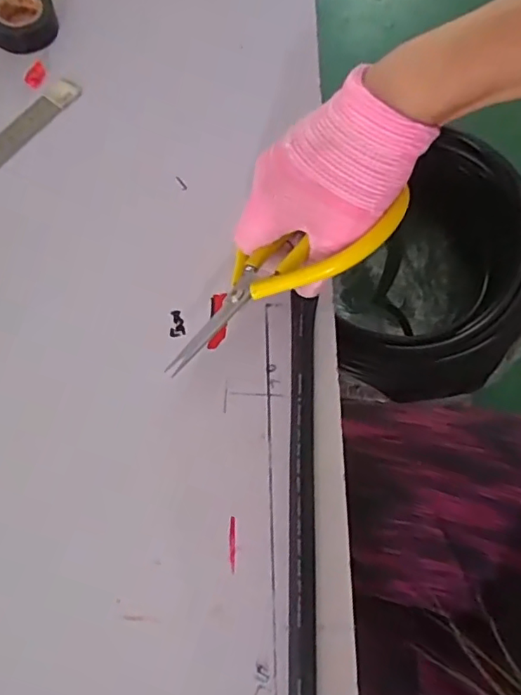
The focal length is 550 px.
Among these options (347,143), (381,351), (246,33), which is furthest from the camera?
(381,351)

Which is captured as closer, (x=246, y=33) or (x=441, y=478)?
(x=441, y=478)

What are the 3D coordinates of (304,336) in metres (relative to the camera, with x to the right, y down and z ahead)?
(0.026, -0.006, 0.341)

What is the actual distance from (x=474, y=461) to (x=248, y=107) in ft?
1.154

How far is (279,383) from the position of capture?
34.1cm

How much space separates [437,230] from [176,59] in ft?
2.699

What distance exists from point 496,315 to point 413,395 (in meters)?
0.190

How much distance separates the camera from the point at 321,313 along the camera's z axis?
350 mm

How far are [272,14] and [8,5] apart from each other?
0.664 feet

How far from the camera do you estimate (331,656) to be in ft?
0.961

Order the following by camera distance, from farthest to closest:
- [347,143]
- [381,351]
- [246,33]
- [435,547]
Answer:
[381,351] > [246,33] > [435,547] > [347,143]

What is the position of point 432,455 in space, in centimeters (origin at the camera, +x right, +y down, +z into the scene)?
(12.5, 7.9, 41.6)

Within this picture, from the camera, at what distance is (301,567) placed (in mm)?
295

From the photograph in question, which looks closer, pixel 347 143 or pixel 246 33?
pixel 347 143

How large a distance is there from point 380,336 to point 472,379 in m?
0.199

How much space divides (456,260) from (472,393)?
0.318m

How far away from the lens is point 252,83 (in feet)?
1.590

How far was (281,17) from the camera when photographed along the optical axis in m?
0.440

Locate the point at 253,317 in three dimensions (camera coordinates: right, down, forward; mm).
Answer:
(-6, -18, 349)

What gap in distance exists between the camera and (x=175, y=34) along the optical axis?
46.8 cm

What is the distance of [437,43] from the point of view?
0.908 ft

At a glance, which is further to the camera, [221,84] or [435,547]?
[221,84]

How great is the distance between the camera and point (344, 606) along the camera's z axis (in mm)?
300
